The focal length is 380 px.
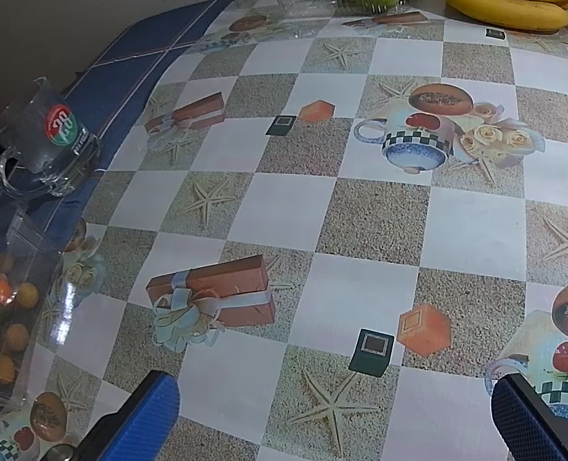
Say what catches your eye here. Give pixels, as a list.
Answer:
- glass mug (45, 136)

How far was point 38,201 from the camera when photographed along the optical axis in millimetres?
387

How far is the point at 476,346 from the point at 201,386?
0.532ft

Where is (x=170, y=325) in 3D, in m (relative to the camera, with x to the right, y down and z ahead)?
(-0.077, 0.063, 0.242)

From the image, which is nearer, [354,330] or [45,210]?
[354,330]

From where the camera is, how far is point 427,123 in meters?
0.27

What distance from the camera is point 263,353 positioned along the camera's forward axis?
0.21 meters

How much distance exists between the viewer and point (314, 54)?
0.35 metres

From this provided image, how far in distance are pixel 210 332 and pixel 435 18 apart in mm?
385

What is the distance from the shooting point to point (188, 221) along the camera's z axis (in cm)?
28.6

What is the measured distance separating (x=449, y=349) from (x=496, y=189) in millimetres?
115

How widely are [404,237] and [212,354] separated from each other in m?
0.14

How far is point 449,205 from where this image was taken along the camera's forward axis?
227 mm

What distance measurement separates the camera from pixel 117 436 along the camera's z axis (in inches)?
2.88

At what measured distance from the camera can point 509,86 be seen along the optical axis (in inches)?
10.39

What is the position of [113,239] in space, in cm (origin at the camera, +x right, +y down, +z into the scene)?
(-14.8, 0.6, 30.5)

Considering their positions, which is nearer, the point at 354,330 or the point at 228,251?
the point at 354,330

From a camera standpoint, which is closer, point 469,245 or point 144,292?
point 469,245
